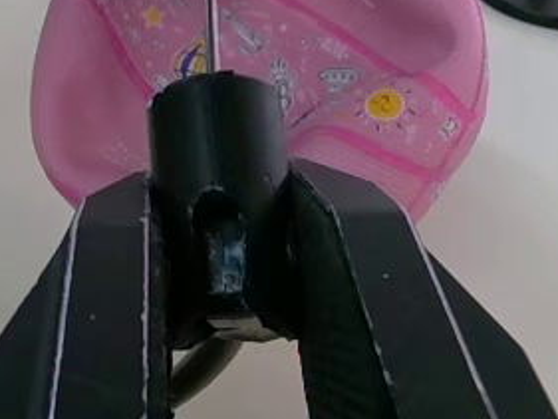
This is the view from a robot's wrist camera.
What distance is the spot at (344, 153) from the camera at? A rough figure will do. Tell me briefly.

About 26cm.

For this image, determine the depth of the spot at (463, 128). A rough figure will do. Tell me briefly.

26cm.

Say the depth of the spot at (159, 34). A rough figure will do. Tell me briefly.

Approximately 31cm.

